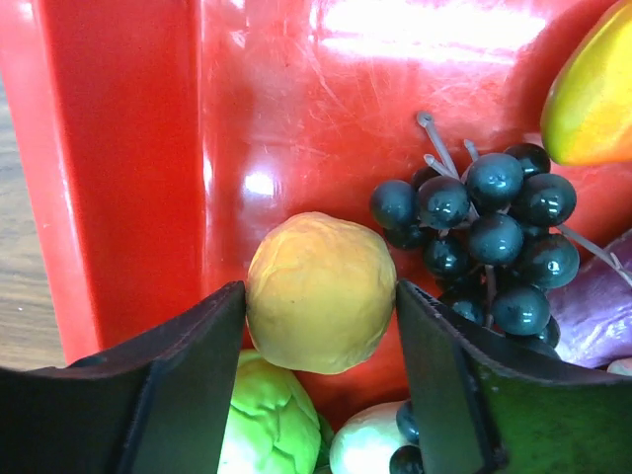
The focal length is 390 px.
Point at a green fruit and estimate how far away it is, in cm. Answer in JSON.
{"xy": [273, 427], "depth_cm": 16.1}
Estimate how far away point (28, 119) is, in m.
0.093
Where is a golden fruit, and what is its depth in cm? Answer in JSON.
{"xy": [321, 274], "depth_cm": 13.2}
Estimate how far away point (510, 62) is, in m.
0.143
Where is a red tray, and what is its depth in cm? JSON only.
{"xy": [181, 125], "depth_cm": 14.9}
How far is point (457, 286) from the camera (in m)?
0.149
